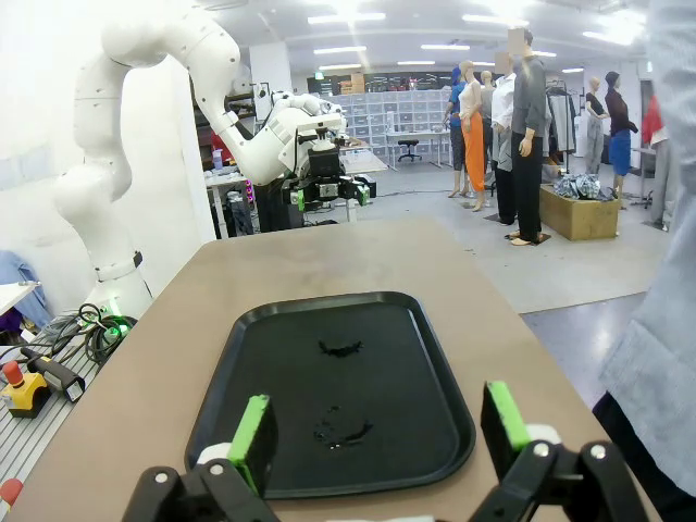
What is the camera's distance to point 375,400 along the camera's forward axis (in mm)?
372

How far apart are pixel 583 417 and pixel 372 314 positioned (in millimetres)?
300

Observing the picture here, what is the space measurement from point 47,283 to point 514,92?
3703mm

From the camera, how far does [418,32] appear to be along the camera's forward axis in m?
5.163

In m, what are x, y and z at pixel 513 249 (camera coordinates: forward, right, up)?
(3.123, 1.456, 0.203)

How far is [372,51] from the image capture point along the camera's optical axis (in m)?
5.298

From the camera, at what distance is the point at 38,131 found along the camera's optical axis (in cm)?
170.2

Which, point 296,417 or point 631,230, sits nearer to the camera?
point 296,417

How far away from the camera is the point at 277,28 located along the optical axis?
15.973 ft

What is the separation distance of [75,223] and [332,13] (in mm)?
5198

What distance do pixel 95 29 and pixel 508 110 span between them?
338.4cm

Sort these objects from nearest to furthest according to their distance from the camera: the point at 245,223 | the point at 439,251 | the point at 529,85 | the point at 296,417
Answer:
the point at 296,417 → the point at 439,251 → the point at 529,85 → the point at 245,223

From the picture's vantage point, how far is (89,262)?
2048 millimetres

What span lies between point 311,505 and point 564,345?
2.005 meters

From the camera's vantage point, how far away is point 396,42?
5241mm

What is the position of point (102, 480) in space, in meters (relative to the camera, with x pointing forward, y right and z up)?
(0.296, -0.229, -0.198)

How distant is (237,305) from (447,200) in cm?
447.4

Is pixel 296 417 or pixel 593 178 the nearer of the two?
pixel 296 417

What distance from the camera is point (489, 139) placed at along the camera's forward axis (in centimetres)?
411.0

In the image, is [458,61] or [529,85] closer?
[529,85]

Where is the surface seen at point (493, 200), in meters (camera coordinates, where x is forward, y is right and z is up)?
(4.483, 1.832, 0.878)

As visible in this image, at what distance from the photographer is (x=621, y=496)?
6.5 cm

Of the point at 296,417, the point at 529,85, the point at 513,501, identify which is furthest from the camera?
the point at 529,85
